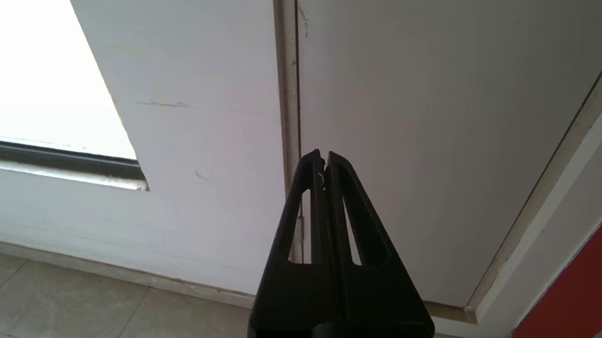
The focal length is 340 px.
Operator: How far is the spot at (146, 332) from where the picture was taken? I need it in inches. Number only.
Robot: 45.2
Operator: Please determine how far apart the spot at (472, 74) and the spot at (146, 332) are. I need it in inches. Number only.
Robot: 48.5
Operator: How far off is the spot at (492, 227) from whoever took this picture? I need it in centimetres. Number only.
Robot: 78.3
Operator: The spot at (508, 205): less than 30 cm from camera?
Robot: no
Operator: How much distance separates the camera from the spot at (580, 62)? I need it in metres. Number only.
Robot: 0.538
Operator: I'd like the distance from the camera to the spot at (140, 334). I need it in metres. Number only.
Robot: 1.146
